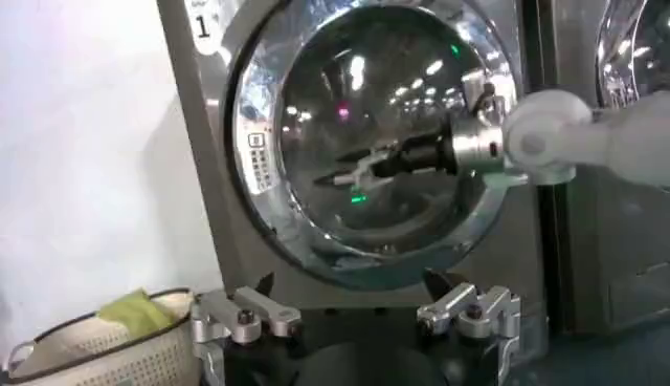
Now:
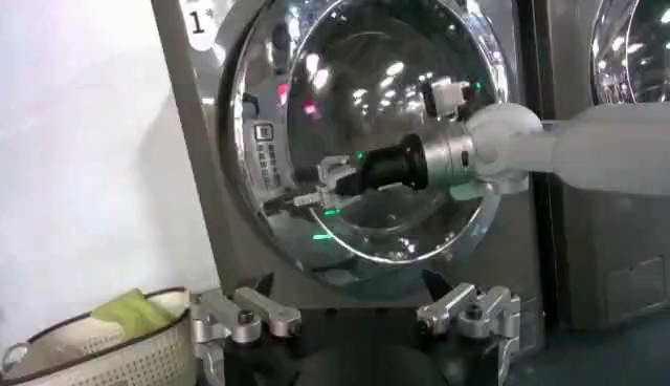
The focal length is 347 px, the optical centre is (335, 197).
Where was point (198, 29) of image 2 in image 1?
[204, 34]
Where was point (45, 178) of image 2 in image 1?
[52, 179]
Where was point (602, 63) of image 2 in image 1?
[608, 67]
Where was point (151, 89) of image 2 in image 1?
[157, 91]
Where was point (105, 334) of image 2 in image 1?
[109, 333]
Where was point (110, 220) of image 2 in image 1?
[115, 221]
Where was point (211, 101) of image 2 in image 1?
[216, 102]
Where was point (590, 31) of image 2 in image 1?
[596, 35]
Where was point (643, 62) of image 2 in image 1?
[649, 65]
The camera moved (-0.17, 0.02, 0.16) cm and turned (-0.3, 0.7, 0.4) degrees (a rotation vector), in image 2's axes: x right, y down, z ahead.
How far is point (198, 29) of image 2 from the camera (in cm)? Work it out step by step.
In image 1: (204, 34)
Lens distortion: small
With the camera's turn undone = (204, 34) rotated by (0.3, -0.7, -0.4) degrees = (198, 32)
Disparity in y = 32 - 29 = 3 px, too small to triangulate
Depth ≈ 52.1 cm
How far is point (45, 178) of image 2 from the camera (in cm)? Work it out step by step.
In image 1: (52, 179)
Lens distortion: small
With the camera's turn undone = (52, 179) rotated by (0.3, -0.7, -0.4) degrees = (45, 179)
Disparity in y = 179 - 178 = 1 px, too small to triangulate
Depth ≈ 112.5 cm
